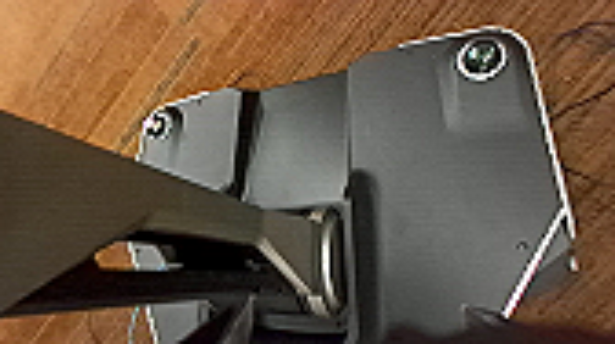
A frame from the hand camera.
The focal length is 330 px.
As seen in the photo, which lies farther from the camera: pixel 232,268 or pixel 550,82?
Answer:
Pixel 550,82
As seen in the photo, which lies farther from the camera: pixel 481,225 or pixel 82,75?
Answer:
Pixel 82,75
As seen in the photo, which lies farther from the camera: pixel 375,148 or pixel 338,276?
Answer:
Pixel 375,148
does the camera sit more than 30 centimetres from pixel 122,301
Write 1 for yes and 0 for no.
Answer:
0
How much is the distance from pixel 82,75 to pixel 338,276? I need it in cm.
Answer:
119.6 centimetres
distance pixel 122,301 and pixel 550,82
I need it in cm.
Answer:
71.1 centimetres
